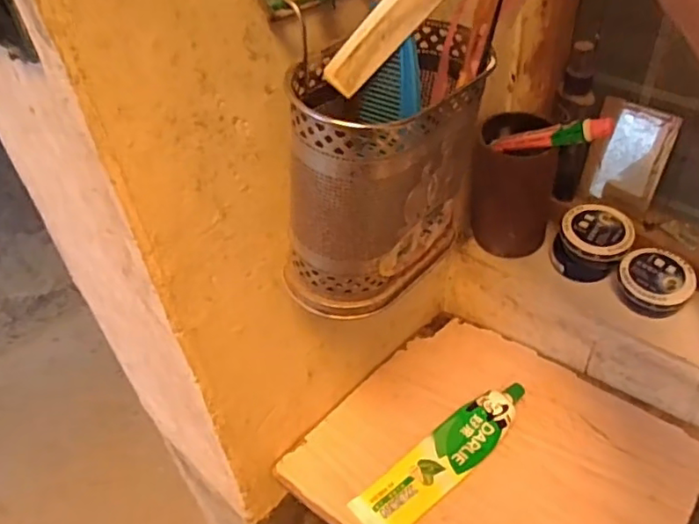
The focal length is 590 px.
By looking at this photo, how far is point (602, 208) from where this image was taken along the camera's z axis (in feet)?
2.025

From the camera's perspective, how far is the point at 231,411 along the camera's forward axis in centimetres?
49.9

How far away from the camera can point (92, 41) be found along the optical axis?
0.965 ft

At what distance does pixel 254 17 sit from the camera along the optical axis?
354 mm

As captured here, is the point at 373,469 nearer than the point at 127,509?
Yes

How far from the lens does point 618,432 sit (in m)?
0.585

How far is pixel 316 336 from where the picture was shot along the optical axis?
55.3 centimetres

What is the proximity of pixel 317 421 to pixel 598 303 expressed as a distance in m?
0.319

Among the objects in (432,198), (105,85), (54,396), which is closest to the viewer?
(105,85)

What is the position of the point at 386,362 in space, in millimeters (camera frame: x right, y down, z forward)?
(44, 118, 693)

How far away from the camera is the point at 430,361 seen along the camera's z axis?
68.6 centimetres

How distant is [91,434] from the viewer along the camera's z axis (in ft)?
5.129

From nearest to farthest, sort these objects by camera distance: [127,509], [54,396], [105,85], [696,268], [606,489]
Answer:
[105,85]
[606,489]
[696,268]
[127,509]
[54,396]

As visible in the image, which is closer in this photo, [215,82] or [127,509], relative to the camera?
[215,82]

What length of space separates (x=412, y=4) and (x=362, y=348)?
1.294 ft

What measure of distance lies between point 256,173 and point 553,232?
38.6cm

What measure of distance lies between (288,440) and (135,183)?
342mm

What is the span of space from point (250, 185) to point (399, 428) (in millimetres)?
327

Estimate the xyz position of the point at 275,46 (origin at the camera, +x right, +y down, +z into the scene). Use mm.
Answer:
(-46, -135, 374)

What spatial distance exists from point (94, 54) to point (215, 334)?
0.215m

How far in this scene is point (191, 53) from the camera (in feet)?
1.090

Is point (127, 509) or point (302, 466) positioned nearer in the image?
point (302, 466)

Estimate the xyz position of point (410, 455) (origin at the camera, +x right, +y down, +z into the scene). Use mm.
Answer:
(60, 190, 575)
